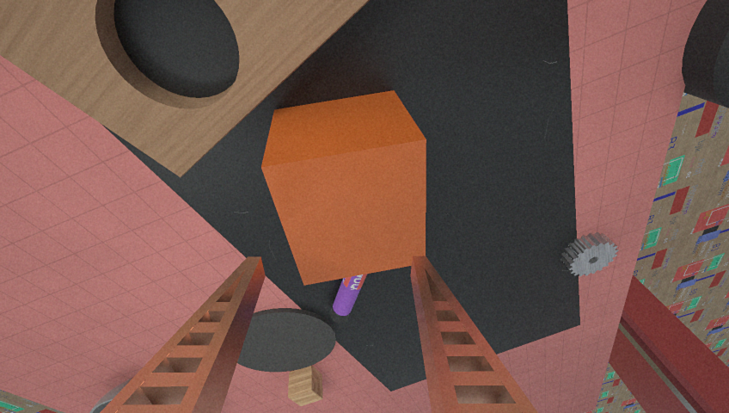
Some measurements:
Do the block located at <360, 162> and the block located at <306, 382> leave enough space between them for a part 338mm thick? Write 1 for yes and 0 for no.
0
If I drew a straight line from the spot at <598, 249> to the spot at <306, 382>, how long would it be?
270mm.
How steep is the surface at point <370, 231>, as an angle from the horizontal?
0 deg.
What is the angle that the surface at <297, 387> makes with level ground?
90 deg.
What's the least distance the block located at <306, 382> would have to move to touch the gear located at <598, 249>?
242mm.
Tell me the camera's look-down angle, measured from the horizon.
52 deg.
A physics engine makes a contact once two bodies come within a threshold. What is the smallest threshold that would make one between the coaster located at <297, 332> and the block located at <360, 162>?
95mm.
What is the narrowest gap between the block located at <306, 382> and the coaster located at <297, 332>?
5mm.
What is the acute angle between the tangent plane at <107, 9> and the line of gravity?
0 deg.
